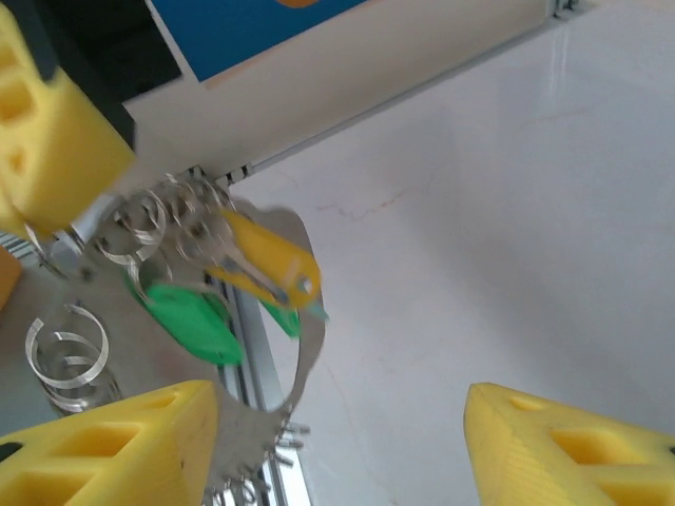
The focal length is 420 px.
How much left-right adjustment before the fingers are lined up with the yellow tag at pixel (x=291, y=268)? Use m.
0.015 m to the left
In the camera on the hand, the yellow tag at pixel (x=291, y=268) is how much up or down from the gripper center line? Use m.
0.010 m up
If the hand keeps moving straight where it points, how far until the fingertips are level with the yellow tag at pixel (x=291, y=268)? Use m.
0.045 m
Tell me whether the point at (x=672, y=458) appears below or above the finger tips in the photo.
below
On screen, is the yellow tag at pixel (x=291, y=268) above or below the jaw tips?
above
